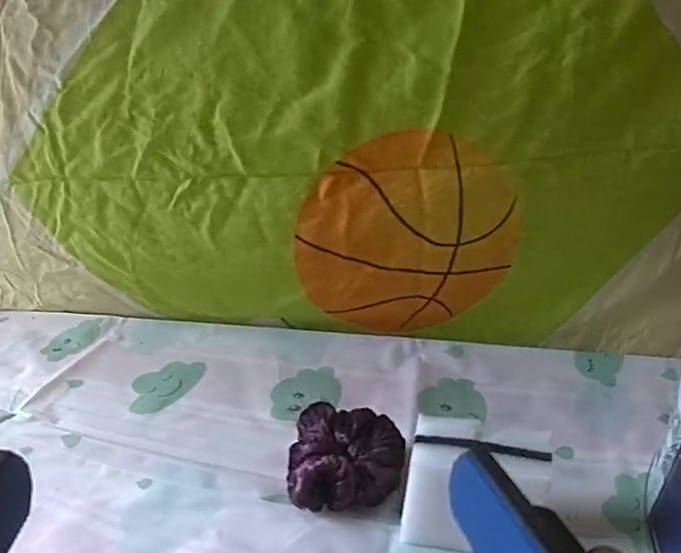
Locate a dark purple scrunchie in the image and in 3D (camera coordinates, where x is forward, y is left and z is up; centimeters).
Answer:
[340, 469], at (21.2, -0.2, -8.5)

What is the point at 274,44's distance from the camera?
0.277 m

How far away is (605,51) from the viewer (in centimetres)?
25.0

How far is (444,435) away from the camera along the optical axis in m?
0.189

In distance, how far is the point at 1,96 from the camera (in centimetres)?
31.0

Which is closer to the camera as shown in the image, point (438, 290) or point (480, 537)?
point (480, 537)

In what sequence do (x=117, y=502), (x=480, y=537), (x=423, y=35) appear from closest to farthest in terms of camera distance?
1. (x=480, y=537)
2. (x=117, y=502)
3. (x=423, y=35)

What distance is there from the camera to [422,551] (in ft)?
0.642

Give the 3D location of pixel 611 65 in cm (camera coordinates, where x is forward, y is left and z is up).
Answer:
(25.3, -16.8, 12.5)

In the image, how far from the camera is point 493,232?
1.034 ft

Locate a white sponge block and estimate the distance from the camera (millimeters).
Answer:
(431, 493), 182 millimeters

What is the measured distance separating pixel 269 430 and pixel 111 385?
0.414 feet

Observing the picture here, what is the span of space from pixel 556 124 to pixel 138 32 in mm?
267

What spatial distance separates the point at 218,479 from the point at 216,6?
274 mm

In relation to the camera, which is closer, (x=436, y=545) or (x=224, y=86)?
(x=436, y=545)

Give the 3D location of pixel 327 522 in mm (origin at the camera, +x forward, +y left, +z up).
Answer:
(212, 2, -112)

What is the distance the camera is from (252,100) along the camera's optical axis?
292 millimetres

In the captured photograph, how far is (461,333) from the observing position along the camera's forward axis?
0.366m

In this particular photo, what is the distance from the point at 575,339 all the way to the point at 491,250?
0.358 ft
